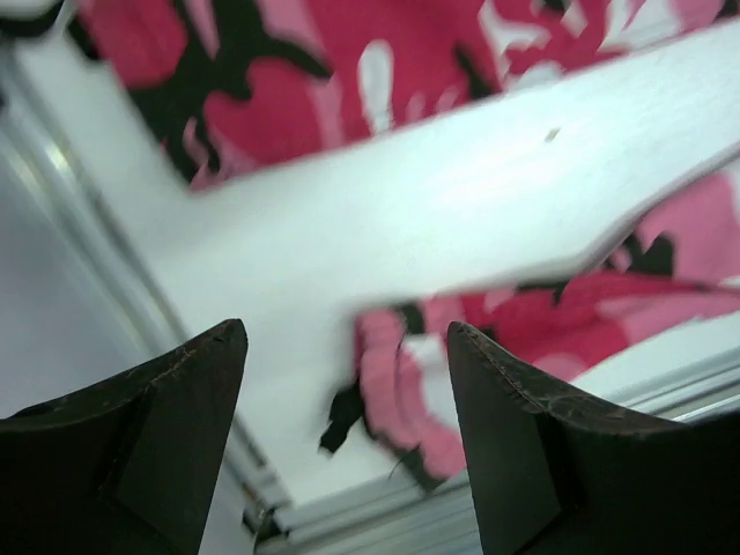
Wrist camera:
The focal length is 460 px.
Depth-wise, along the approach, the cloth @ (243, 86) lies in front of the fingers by 14.4 centimeters.
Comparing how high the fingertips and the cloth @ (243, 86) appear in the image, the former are lower.
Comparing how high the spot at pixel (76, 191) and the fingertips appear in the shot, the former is higher.
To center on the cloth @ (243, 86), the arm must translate left.
